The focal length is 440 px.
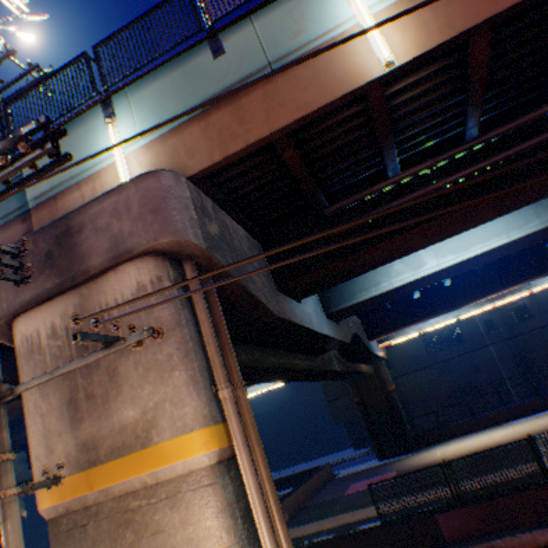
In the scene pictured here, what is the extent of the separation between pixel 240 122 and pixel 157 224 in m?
2.42

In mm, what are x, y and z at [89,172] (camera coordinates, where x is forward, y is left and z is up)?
(8780, 3687, 2014)

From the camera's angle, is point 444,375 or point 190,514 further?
point 444,375

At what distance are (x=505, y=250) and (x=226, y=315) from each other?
10.9 metres

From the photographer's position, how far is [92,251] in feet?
23.9

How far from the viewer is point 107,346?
4.88 metres

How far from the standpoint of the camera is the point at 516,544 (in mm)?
11980

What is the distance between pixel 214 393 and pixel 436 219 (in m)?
6.30

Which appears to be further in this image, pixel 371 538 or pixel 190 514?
pixel 371 538

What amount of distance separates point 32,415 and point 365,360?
78.7 feet

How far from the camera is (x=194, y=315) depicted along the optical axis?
715 centimetres

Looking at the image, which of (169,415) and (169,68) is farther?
(169,68)

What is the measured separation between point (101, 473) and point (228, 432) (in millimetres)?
1942

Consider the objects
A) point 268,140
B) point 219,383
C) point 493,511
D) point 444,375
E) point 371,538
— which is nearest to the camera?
point 219,383

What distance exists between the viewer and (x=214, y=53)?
27.2 feet

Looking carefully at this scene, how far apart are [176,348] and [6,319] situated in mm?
3422

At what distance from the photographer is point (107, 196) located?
7416 mm

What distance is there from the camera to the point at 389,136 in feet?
28.7

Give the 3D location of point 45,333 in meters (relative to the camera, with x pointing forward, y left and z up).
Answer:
(7.34, 3.85, -1.00)

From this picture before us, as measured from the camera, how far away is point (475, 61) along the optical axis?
7581 mm

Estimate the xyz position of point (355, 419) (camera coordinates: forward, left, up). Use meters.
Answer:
(49.60, -9.05, -16.27)

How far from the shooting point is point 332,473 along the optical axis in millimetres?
35091

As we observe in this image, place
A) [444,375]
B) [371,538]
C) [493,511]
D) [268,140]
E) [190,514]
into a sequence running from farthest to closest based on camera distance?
1. [444,375]
2. [371,538]
3. [493,511]
4. [268,140]
5. [190,514]
